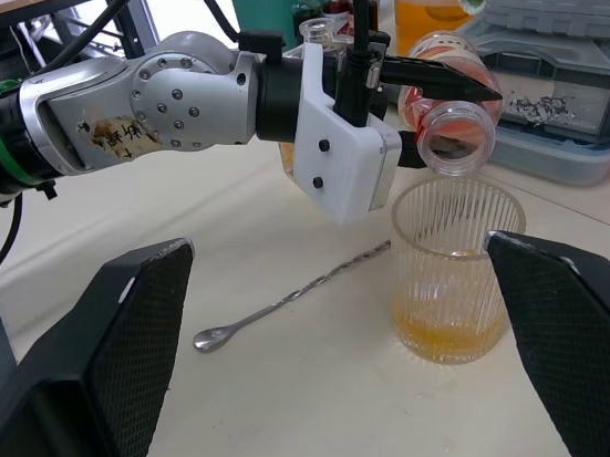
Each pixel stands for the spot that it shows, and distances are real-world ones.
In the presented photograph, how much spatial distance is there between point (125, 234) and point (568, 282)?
0.380m

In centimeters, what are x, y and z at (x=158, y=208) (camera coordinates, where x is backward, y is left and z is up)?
(-41.6, 14.1, 1.9)

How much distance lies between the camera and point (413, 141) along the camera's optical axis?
0.265 metres

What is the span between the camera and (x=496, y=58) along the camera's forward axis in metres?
0.368

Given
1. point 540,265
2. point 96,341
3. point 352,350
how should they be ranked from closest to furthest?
1. point 96,341
2. point 540,265
3. point 352,350

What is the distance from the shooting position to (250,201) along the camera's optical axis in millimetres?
409

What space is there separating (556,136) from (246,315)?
29.8 centimetres

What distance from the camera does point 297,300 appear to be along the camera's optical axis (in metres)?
0.316

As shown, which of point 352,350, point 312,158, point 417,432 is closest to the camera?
point 312,158

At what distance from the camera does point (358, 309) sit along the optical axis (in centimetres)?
30.5

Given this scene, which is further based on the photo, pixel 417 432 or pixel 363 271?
pixel 363 271

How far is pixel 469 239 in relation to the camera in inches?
10.34

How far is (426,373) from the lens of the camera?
10.44 inches

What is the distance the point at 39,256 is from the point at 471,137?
0.367 meters

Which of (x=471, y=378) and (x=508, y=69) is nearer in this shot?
(x=471, y=378)

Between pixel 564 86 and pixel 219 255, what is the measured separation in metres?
0.310

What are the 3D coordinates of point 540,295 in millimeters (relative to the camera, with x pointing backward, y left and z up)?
(-82, -45, -13)

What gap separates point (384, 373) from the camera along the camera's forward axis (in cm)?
26.8

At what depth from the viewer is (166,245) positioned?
0.091 meters

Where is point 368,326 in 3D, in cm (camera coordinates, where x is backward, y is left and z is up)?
(-29.4, -4.2, -6.6)

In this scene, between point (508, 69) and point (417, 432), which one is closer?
point (417, 432)

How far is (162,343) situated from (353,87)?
13.6 centimetres

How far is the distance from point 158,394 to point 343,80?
145 mm
